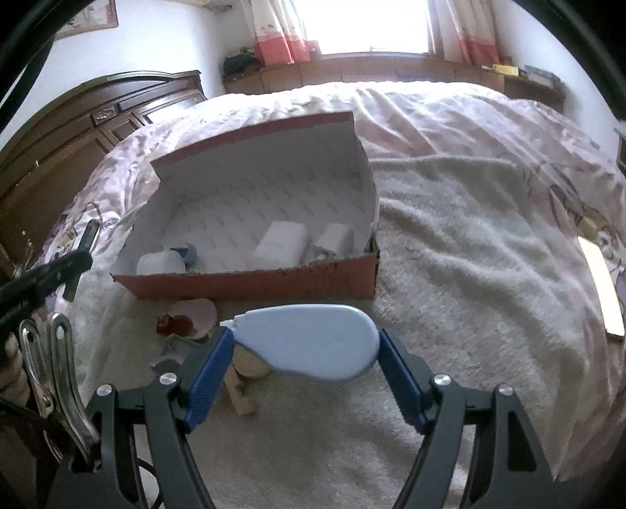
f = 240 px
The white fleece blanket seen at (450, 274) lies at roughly 17.9 cm from the camera.
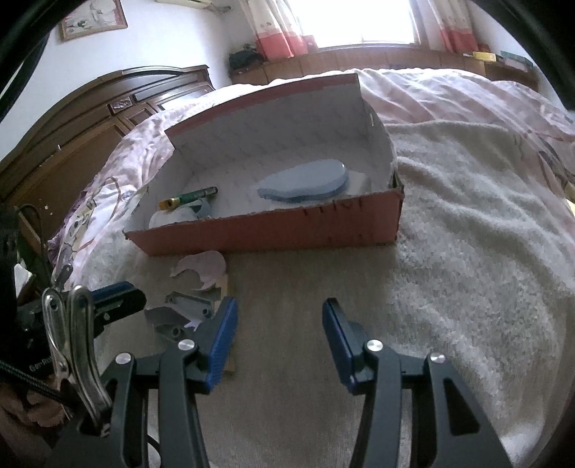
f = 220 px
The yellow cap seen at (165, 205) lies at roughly 20.1 cm from the camera.
